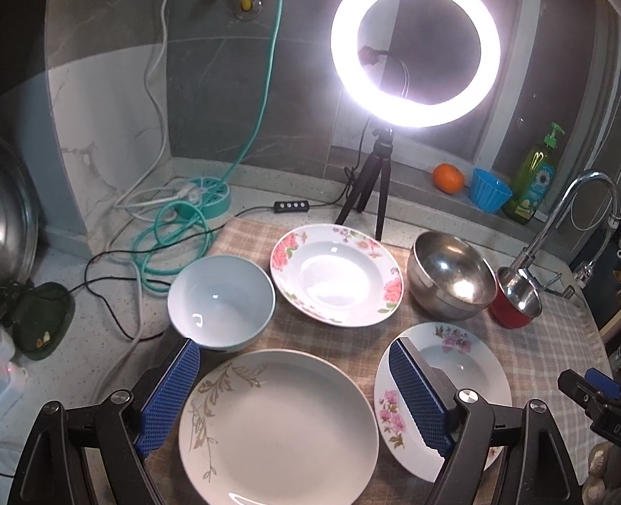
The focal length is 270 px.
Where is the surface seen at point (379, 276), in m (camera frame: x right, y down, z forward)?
(0.097, 0.033, 0.376)

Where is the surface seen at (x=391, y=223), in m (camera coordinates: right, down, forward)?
(0.176, -0.064, 0.574)

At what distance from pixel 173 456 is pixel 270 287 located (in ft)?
0.66

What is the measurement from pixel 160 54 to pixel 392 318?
61.7cm

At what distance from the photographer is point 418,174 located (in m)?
0.60

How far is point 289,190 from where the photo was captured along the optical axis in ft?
1.88

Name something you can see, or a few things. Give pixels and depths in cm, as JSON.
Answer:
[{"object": "leaf-pattern plate", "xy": [282, 424], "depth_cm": 22.9}, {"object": "pink-flower deep plate", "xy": [336, 277], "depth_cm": 37.9}, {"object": "tripod", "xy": [415, 50], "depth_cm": 44.5}, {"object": "pale blue bowl", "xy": [220, 304], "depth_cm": 28.7}, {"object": "purple-flower plate", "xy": [455, 370], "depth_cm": 29.1}]

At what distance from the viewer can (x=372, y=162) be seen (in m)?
0.43

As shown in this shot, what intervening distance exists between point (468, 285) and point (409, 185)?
0.26 m

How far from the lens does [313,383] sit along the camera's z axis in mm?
256

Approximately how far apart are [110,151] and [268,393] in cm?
44.3

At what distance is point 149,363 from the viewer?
0.27 meters

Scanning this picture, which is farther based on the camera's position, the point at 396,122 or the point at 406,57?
the point at 406,57

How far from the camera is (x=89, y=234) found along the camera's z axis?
33.9cm

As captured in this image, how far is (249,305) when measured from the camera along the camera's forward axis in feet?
0.94

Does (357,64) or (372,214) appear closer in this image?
(357,64)

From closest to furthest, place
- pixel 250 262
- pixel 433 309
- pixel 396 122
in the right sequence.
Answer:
pixel 250 262
pixel 433 309
pixel 396 122

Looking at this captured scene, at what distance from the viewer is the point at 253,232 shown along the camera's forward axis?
1.391ft
